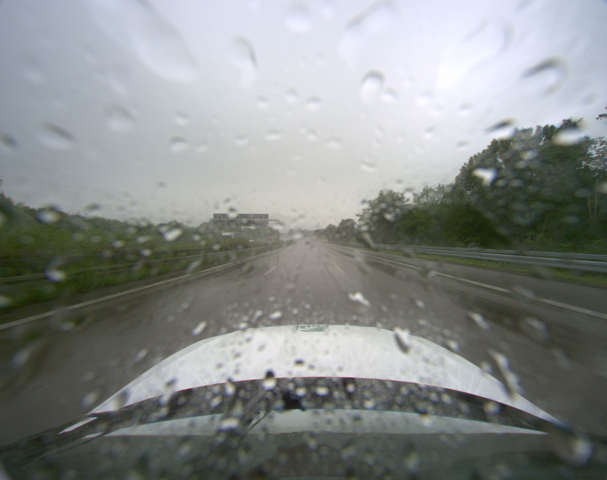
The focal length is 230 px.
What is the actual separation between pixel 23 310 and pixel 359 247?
38827mm

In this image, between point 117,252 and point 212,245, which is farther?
point 212,245

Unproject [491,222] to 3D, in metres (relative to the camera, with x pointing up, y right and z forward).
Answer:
(1.86, 21.37, 26.36)

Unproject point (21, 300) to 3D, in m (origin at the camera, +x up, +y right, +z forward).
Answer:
(-1.44, -6.78, 5.38)

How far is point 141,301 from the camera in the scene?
30.3 ft

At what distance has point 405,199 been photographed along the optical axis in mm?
63780

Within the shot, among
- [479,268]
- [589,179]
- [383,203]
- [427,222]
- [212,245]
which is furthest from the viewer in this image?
[383,203]

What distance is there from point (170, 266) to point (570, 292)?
48.5 feet

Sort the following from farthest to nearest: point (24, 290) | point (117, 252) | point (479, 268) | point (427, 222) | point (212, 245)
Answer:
point (427, 222)
point (212, 245)
point (479, 268)
point (117, 252)
point (24, 290)

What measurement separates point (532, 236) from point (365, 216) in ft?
181

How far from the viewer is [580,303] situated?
5179 mm

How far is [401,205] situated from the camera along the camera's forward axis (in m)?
55.3

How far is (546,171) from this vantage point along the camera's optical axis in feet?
69.7

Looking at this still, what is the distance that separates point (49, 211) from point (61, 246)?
65487 mm

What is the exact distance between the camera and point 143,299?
9.24m

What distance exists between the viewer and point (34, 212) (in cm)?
4714

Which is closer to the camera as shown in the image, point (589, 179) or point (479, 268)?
point (479, 268)

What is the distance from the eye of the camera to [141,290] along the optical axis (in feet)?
30.4

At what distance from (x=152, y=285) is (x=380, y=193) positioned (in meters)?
65.3

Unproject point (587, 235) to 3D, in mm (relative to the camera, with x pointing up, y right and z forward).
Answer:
(260, 23952, 19436)

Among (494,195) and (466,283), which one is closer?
(466,283)

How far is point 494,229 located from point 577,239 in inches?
275

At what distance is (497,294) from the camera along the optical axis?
239 inches
